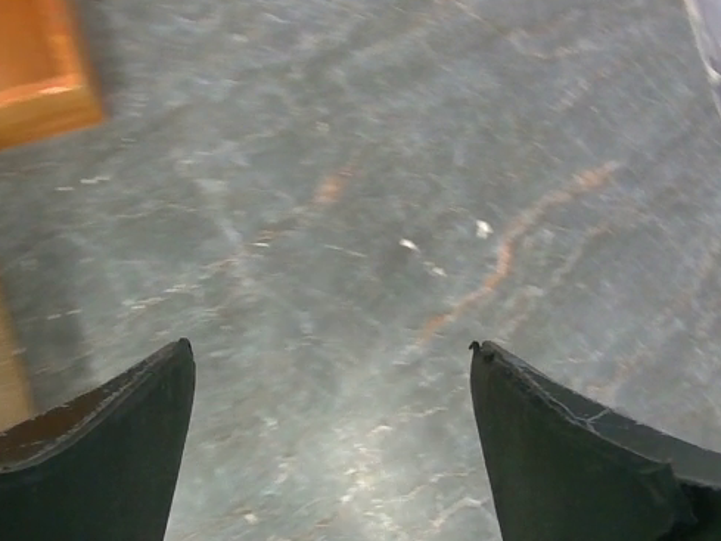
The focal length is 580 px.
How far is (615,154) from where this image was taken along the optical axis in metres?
0.370

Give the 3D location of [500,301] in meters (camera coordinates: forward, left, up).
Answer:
(0.345, -0.083, -0.019)

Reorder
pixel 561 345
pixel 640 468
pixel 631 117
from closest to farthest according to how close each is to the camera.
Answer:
pixel 640 468 → pixel 561 345 → pixel 631 117

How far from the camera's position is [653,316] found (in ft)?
1.179

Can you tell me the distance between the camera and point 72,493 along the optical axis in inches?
3.08

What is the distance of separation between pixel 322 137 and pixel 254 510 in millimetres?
215

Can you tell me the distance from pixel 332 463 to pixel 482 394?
198 millimetres

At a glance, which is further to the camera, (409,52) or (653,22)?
(653,22)

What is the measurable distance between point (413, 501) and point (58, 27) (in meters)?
0.309

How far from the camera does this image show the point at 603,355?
35.0 centimetres

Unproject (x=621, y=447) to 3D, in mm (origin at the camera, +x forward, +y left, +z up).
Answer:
(84, -38, -26)

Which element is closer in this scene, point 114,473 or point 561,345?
point 114,473

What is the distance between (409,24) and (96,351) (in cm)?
26.6

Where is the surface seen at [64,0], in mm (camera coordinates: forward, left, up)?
(293, 152, 138)

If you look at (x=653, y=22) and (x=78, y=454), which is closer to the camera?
(x=78, y=454)

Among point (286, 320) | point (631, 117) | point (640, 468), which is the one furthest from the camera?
point (631, 117)

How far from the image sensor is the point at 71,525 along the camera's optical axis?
0.078m

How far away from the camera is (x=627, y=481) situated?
7.3cm

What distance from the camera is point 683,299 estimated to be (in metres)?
0.364

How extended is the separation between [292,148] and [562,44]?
0.186 meters

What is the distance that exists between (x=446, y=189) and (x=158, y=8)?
0.199 metres

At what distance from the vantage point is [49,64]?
1.045ft

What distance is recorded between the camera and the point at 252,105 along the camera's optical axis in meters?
0.337
